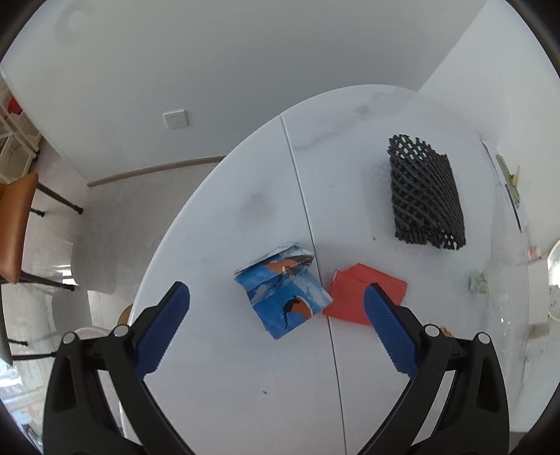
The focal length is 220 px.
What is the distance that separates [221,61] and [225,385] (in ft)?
2.47

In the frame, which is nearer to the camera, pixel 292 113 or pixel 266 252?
pixel 266 252

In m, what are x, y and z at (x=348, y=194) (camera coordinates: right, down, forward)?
(0.071, -0.033, 0.203)

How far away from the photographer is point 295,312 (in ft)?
0.45

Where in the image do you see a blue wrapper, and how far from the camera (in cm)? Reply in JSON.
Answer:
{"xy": [283, 293], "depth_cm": 14.4}

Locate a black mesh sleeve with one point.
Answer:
(425,198)

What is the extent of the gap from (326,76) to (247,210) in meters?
0.72

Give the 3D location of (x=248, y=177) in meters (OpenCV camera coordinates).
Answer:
(-0.025, -0.045, 0.191)

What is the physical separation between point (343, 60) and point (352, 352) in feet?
2.66

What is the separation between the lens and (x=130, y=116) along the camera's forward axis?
1.939 feet

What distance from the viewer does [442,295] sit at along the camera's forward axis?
191 millimetres

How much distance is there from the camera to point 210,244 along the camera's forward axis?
168 millimetres

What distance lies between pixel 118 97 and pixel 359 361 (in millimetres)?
903

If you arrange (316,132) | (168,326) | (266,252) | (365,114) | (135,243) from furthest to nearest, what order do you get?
(135,243), (365,114), (316,132), (266,252), (168,326)

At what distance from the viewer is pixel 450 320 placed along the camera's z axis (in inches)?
7.24

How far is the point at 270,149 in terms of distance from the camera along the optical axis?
8.01 inches

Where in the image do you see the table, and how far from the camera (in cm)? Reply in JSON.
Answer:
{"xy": [217, 368], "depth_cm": 13.9}

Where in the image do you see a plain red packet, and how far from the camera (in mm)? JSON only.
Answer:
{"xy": [353, 297], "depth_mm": 162}

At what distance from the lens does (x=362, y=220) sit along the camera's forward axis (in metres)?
0.20

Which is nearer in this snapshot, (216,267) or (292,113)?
(216,267)

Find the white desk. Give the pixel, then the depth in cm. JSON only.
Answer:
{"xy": [217, 244], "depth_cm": 16.9}

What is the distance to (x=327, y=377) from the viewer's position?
0.15 metres
